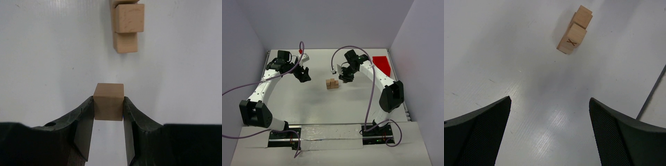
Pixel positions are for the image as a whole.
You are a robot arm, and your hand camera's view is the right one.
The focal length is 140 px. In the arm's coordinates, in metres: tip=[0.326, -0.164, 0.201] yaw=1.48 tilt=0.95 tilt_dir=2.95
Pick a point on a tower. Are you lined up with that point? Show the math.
Tower: at (574, 31)
Going straight down, the gripper lands at: (541, 95)
Gap right in the image ≈ 0.054 m
Gap up in the image ≈ 0.122 m
Image right, in the arm's axes = (cos(yaw), sin(yaw)) = (cos(1.48), sin(1.48)) = (0.091, 0.996)
Image up, in the arm's axes = (-sin(yaw), cos(yaw)) = (-0.996, 0.091)
Move = gap right · image right + gap up · image up = 0.054 · (0.091, 0.996) + 0.122 · (-0.996, 0.091) = (-0.117, 0.065) m
Target = tip + move = (0.326, -0.164) + (-0.117, 0.065) = (0.209, -0.099) m
Length of the move = √((-0.117)² + 0.065²) = 0.134 m
Lined up (within 0.02 m)? 0.134 ≥ 0.02, so no
